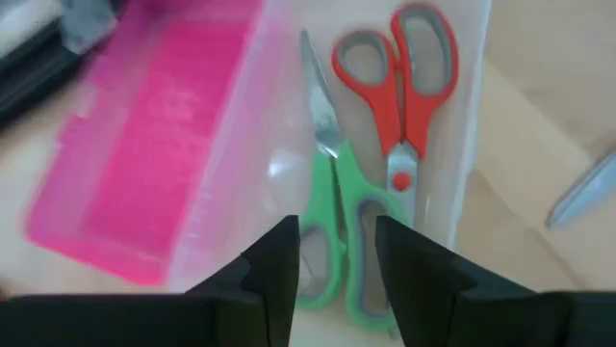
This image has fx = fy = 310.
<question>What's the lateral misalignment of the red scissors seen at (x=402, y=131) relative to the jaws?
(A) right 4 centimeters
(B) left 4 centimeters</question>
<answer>(A) right 4 centimeters</answer>
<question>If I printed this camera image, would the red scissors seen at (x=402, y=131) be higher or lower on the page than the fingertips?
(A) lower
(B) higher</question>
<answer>(B) higher</answer>
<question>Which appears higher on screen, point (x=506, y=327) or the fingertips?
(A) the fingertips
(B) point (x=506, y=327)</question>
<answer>(A) the fingertips</answer>
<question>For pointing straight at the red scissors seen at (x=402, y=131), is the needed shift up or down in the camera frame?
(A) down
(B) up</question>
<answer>(B) up</answer>
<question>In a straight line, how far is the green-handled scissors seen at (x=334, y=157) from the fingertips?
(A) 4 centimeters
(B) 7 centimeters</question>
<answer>(B) 7 centimeters</answer>
